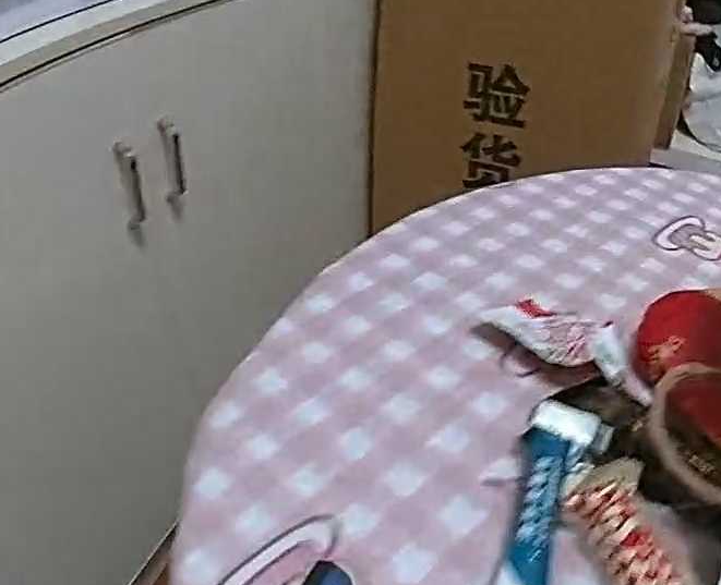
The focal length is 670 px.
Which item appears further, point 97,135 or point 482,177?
point 482,177

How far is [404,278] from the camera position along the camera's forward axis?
1.076 feet

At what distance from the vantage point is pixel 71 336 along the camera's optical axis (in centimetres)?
71.8

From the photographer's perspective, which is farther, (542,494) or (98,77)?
(98,77)

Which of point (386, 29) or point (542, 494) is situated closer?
point (542, 494)

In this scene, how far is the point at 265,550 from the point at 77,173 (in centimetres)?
58.1

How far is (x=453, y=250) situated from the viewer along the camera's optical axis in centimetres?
34.8

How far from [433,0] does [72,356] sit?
73.4 cm

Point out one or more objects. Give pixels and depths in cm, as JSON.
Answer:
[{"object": "tall cardboard box", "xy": [529, 47], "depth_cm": 96.4}, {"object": "round table", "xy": [375, 428], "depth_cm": 24.7}, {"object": "white cabinet", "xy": [3, 318], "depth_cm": 62.5}, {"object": "blue tube", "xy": [529, 549], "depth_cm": 18.3}]

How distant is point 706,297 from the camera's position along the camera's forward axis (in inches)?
10.02

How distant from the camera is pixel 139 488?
88.2 cm

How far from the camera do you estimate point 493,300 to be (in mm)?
312

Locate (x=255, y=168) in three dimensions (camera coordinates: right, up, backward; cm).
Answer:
(-15.6, 17.8, -94.9)

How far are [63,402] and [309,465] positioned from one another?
598 millimetres

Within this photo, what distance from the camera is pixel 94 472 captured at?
2.597ft

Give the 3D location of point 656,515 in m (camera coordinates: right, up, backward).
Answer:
(0.099, -0.076, -0.202)

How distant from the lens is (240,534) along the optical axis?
0.210 meters

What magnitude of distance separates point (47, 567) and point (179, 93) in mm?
584
